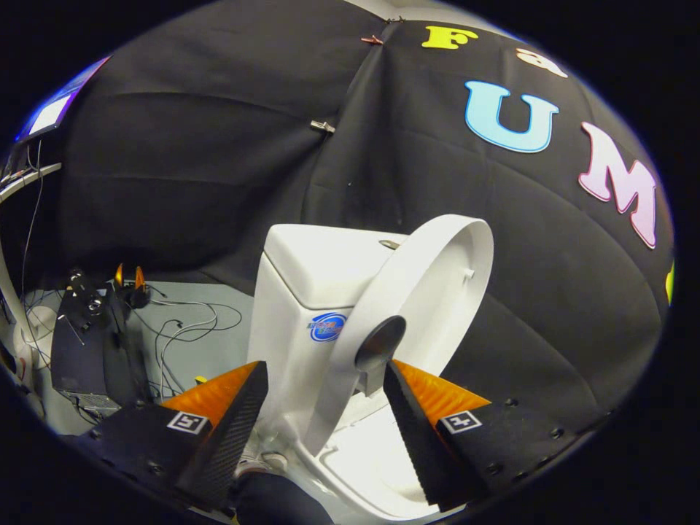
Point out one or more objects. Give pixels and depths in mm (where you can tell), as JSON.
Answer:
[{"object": "glossy white plastic toilet lid", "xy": [422, 292]}, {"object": "white ceramic cistern", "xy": [313, 274], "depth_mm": 190}]

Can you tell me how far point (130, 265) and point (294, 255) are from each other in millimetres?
1117

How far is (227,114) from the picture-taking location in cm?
69.4

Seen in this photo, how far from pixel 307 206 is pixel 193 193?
0.535 m

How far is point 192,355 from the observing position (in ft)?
2.143

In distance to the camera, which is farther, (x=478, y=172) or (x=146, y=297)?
(x=146, y=297)

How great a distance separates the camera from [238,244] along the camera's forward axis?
3.537 ft

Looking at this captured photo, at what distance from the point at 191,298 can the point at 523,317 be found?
1.297m

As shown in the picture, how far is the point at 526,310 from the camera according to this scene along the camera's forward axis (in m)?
0.548

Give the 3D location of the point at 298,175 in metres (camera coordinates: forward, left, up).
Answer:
(1.070, 0.240, 0.487)

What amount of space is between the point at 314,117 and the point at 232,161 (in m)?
0.457

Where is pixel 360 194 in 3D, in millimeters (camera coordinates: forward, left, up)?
(1043, -51, 354)

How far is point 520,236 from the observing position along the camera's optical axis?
57.3 centimetres

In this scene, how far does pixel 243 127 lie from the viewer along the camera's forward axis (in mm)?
773

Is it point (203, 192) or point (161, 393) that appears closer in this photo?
point (161, 393)

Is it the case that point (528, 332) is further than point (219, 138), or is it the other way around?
point (219, 138)

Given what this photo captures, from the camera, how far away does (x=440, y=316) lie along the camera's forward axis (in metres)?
0.425

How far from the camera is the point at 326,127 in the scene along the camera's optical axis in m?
0.990
